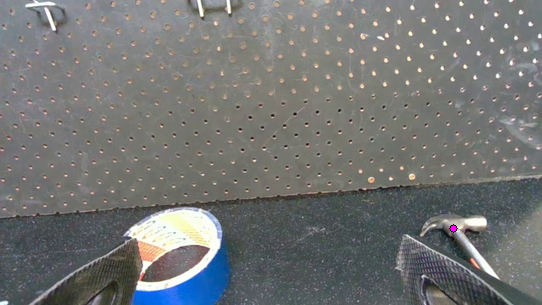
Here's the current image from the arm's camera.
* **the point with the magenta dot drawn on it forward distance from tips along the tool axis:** 5.4 in
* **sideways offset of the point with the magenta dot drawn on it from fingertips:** 7.1 in to the right
